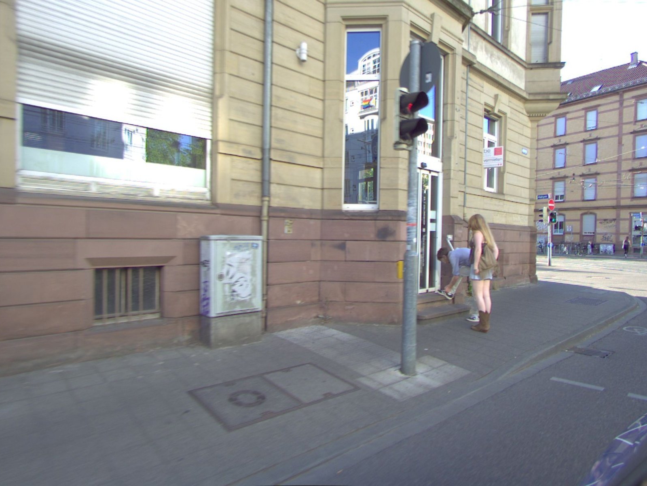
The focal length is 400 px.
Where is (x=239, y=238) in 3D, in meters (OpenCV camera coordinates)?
(-1.09, -0.05, 5.14)

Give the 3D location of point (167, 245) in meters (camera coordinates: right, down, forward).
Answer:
(-1.92, 0.02, 4.86)

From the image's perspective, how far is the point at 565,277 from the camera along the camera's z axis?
47.0 feet

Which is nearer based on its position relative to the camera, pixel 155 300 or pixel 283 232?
pixel 155 300

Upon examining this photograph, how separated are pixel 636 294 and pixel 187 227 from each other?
1181 centimetres

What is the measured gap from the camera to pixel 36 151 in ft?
13.7

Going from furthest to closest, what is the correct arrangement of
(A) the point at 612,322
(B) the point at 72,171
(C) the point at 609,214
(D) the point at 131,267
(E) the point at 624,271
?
(C) the point at 609,214
(E) the point at 624,271
(A) the point at 612,322
(D) the point at 131,267
(B) the point at 72,171

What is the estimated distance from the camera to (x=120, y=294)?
4748 millimetres

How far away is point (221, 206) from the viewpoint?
5374 millimetres

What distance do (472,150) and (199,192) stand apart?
24.0 ft

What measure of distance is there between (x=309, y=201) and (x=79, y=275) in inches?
133

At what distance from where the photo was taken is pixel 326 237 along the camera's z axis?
647 centimetres

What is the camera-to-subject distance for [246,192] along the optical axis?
5.71 metres

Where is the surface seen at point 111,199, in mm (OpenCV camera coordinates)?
(-2405, -474, 4452)

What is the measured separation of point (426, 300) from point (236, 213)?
3.53m

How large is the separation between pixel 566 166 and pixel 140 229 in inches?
2086

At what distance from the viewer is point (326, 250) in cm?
646

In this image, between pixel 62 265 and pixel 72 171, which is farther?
pixel 72 171

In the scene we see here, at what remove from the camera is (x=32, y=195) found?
12.9ft

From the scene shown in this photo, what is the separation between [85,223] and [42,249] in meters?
0.47

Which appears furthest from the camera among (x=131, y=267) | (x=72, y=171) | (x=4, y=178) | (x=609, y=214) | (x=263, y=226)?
(x=609, y=214)

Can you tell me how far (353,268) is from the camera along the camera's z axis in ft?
21.2

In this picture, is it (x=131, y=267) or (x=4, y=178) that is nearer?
(x=4, y=178)
